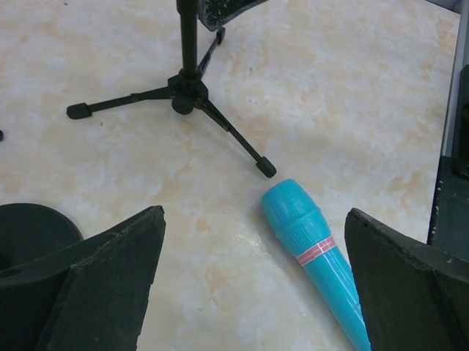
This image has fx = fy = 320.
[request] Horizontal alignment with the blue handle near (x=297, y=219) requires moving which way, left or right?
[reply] right
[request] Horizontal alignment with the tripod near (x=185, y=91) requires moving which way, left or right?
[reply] left
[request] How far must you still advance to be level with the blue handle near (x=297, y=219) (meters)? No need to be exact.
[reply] 0.06 m
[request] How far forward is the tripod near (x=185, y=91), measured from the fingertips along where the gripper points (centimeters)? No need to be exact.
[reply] 19 cm
